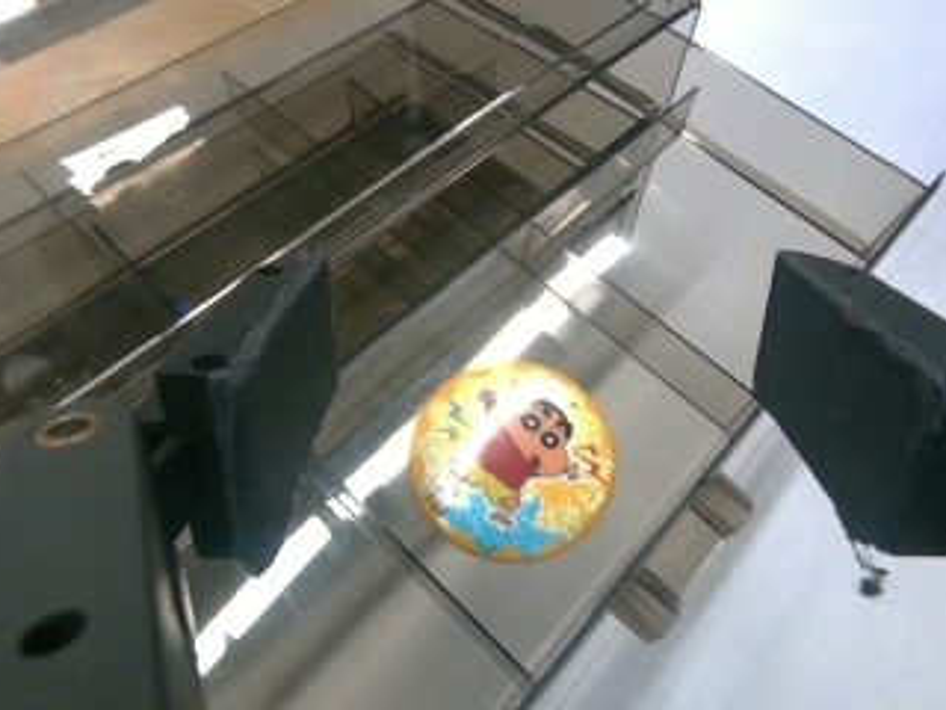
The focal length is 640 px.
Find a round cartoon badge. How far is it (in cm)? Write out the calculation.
Location: (509, 460)
Opposite edges: (412, 461), (613, 461)
Span in the image = 613 − 412 = 201 px
Real span ≈ 4.2 cm
Distance from the camera = focal length × real span / span in the image = 640 × 4.2 / 201 = 13.4 cm
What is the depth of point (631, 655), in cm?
18.3
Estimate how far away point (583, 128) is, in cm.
21.9
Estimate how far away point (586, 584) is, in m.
0.193
